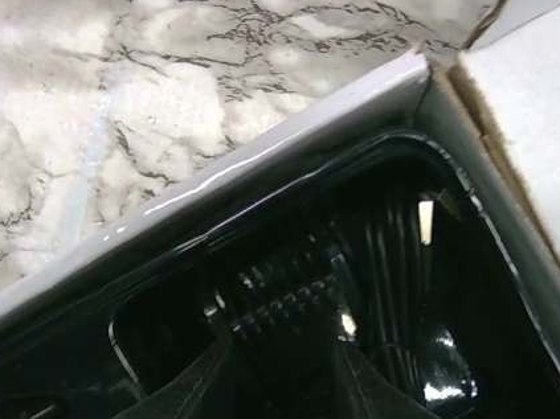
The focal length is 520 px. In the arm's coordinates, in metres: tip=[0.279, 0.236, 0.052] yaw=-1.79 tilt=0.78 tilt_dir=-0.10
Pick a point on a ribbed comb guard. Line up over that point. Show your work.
Ribbed comb guard: at (280, 296)
Going straight down, the gripper lands at: (282, 352)
Offset right in the picture ≈ -0.001 m
Offset up in the picture ≈ 0.016 m
Picture right, in the arm's axes = (cos(yaw), sin(yaw)) = (cos(-1.79), sin(-1.79)) = (-0.217, -0.976)
Picture up, in the arm's axes = (-sin(yaw), cos(yaw)) = (0.976, -0.217)
Move = offset right × picture right + offset up × picture up = -0.001 × (-0.217, -0.976) + 0.016 × (0.976, -0.217) = (0.016, -0.002) m
Target = tip + move = (0.279, 0.236) + (0.016, -0.002) = (0.295, 0.234) m
Length of the move = √(0.016² + (-0.002)²) = 0.016 m
Lined up before moving (within 0.02 m)? 0.016 < 0.02, so yes
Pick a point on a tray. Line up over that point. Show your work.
Tray: at (205, 229)
Going straight down, the gripper lands at: (282, 352)
Offset right in the picture ≈ -0.020 m
Offset up in the picture ≈ 0.036 m
Picture right, in the arm's axes = (cos(yaw), sin(yaw)) = (cos(-1.79), sin(-1.79)) = (-0.217, -0.976)
Picture up, in the arm's axes = (-sin(yaw), cos(yaw)) = (0.976, -0.217)
Move = offset right × picture right + offset up × picture up = -0.020 × (-0.217, -0.976) + 0.036 × (0.976, -0.217) = (0.039, 0.012) m
Target = tip + move = (0.279, 0.236) + (0.039, 0.012) = (0.318, 0.248) m
Length of the move = √(0.039² + 0.012²) = 0.041 m
Lined up before moving (within 0.02 m)? 0.041 ≥ 0.02, so no
